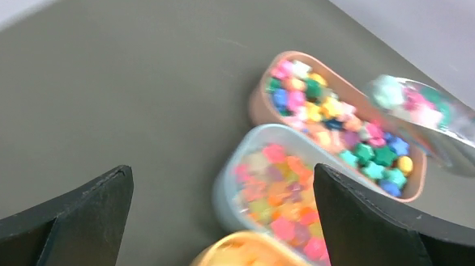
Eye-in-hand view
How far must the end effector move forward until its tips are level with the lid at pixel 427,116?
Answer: Approx. 8.6 cm.
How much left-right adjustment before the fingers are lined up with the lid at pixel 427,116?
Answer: Right by 15.9 cm.
